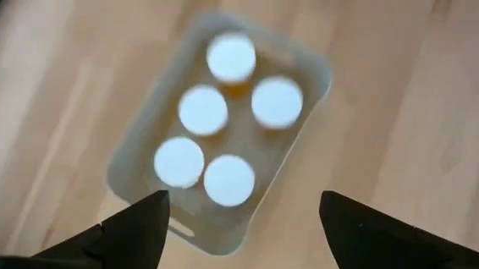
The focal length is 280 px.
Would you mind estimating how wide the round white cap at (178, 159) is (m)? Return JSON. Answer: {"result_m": 0.044}
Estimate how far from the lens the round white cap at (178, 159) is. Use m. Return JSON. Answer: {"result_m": 0.245}
